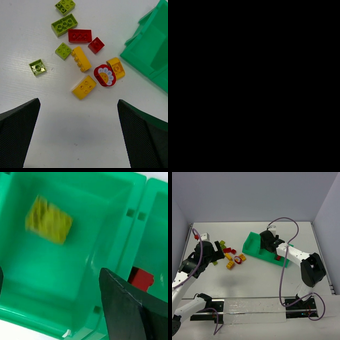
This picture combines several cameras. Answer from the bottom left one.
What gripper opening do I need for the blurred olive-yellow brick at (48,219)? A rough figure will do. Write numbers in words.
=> five centimetres
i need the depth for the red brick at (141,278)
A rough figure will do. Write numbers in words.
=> twenty-two centimetres
